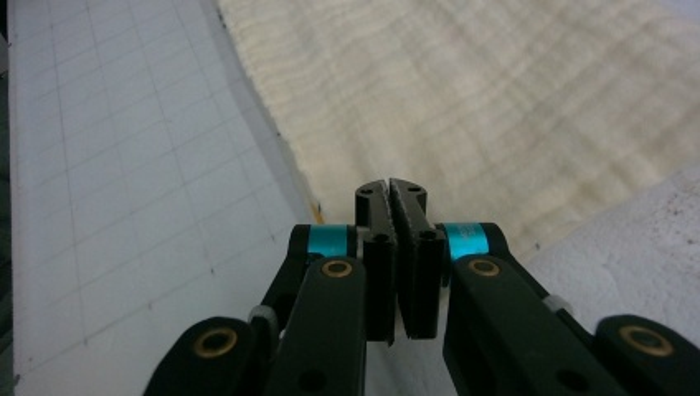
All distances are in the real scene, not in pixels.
The point at (548, 264) lies at a distance from the point at (131, 325) of about 135 mm.
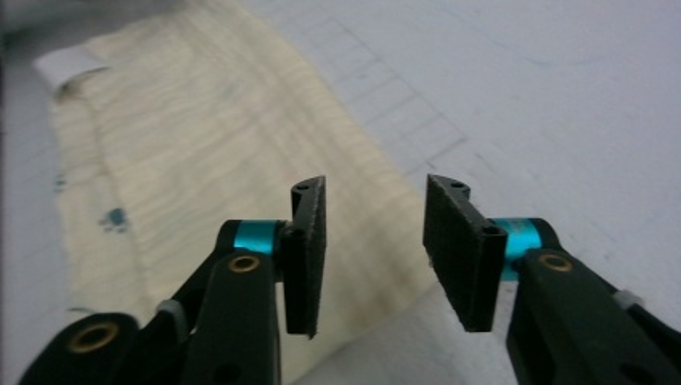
The point at (285, 279) lies at a distance from the point at (664, 183) of about 164 mm.
